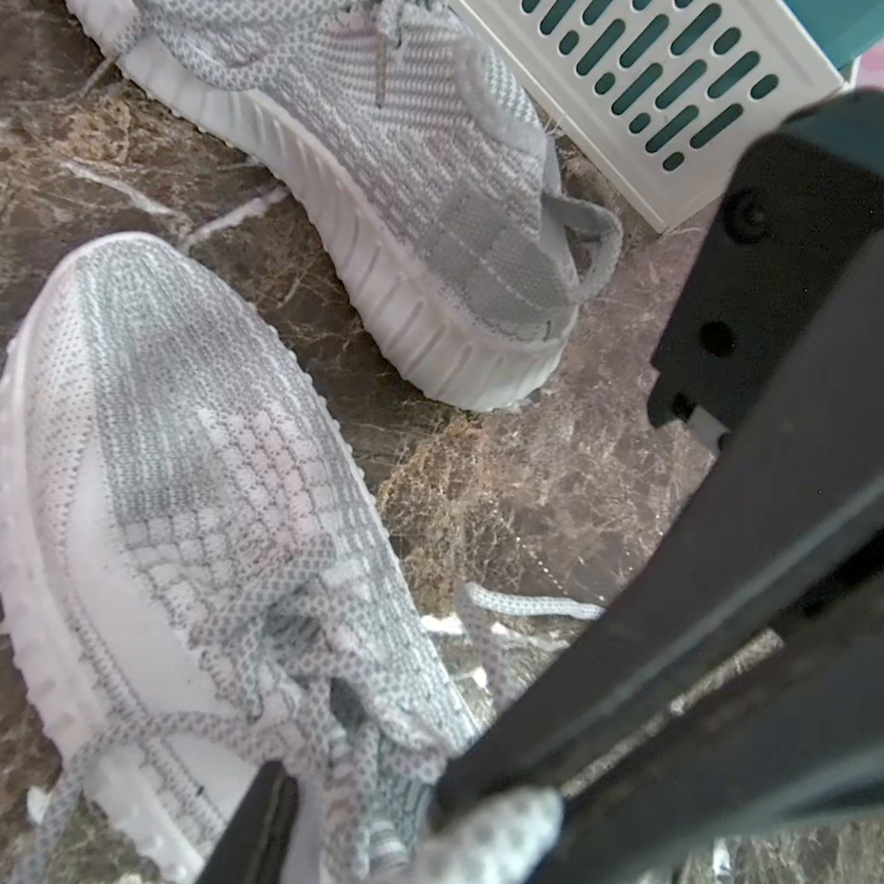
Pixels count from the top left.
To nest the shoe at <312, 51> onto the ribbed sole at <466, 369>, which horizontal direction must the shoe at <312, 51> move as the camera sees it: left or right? Right.
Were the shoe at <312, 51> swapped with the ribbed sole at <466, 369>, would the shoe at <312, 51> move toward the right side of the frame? Yes.
